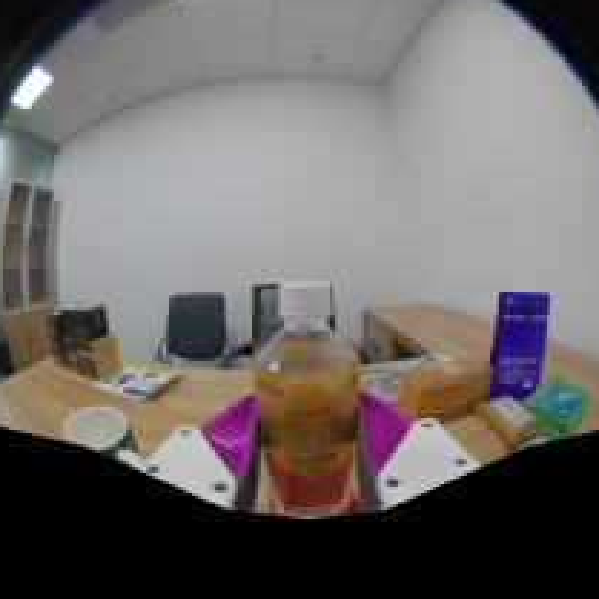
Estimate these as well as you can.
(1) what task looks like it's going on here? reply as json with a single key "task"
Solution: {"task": "handling a drink bottle at a desk"}
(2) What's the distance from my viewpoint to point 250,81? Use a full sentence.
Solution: Measured from the camera, point 250,81 is 1.36 m away.
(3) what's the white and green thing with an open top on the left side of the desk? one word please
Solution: mug
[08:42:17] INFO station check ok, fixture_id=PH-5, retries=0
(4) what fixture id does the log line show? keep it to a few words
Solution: fixture id PH-5
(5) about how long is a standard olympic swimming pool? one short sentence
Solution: an olympic swimming pool is 50 meters long.
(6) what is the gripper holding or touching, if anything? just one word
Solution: bottle
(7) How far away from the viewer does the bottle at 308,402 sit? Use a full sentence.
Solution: The scene depth at the bottle at 308,402 is 0.10 m.
